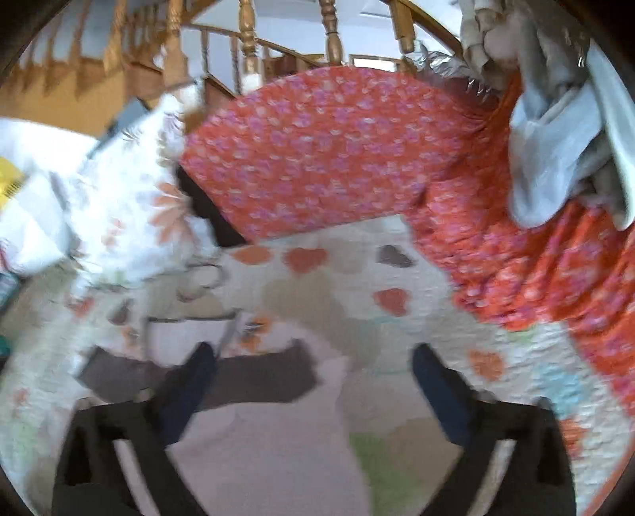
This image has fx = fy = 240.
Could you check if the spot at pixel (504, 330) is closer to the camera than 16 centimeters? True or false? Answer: false
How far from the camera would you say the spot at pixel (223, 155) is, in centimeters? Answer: It's roughly 48 centimeters from the lens.
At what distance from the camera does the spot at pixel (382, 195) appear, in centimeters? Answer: Looks like 57 centimeters.
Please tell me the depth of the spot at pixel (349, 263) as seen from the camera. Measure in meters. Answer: Close to 0.44 meters.
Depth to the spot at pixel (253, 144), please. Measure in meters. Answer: The depth is 0.47 meters.
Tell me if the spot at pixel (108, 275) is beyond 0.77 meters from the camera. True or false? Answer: false
